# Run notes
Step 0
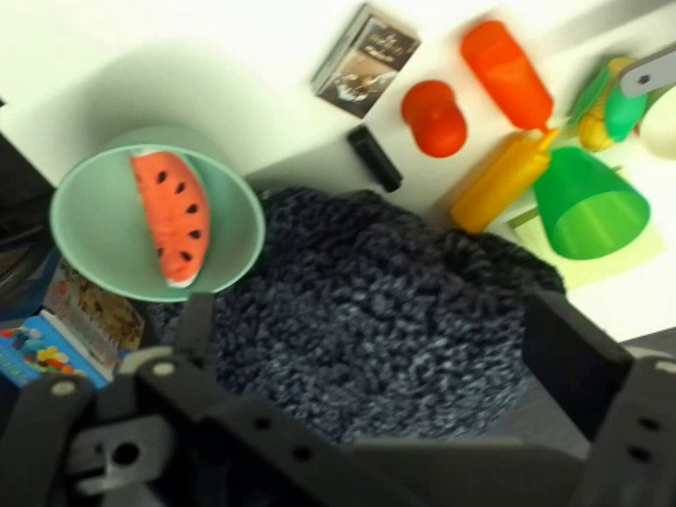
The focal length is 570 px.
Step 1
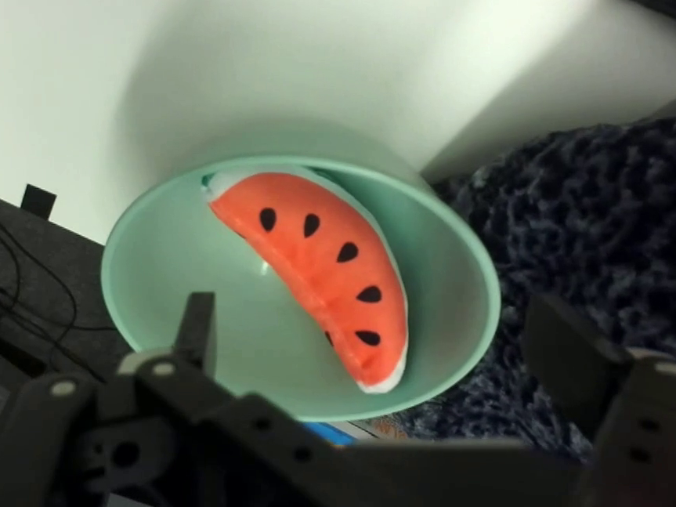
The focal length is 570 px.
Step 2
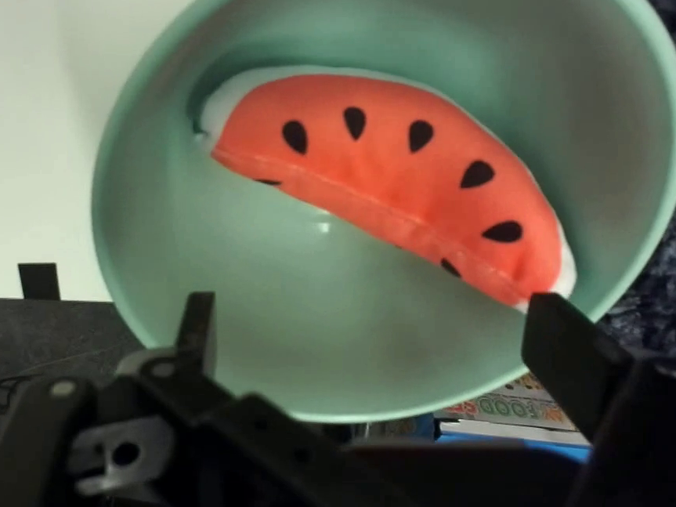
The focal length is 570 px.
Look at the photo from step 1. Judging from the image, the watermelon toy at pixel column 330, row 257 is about 11.0 cm long.
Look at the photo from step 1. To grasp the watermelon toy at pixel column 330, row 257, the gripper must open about 5.1 cm.
